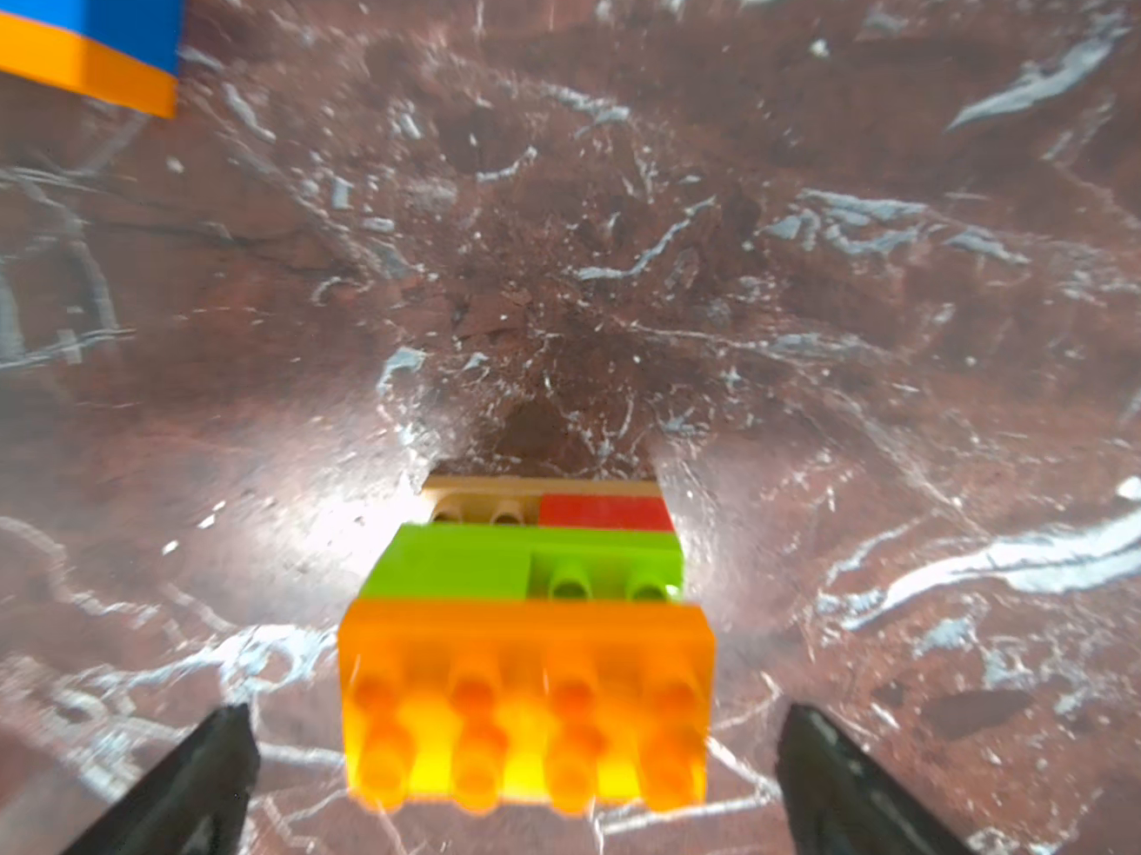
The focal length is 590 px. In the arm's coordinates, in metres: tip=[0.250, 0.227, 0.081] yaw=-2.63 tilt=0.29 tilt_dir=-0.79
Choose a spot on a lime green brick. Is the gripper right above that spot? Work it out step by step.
Lime green brick: pixel (442, 560)
Where the gripper would land: (517, 723)
Gap right in the picture ~ -0.017 m
Gap up in the picture ~ 0.015 m
Picture right, in the arm's axes = (cos(yaw), sin(yaw)) = (cos(-2.63), sin(-2.63)) = (-0.872, -0.490)
Picture up, in the arm's axes = (-sin(yaw), cos(yaw)) = (0.490, -0.872)
Move = gap right * picture right + gap up * picture up = -0.017 * (-0.872, -0.490) + 0.015 * (0.490, -0.872) = (0.022, -0.005) m
New position = tip + move = (0.250, 0.227) + (0.022, -0.005) = (0.272, 0.222) m
Distance to move = sqrt(0.022**2 + (-0.005)**2) = 0.023 m
Lined up (within 0.02 m)? 0.023 >= 0.02, so no
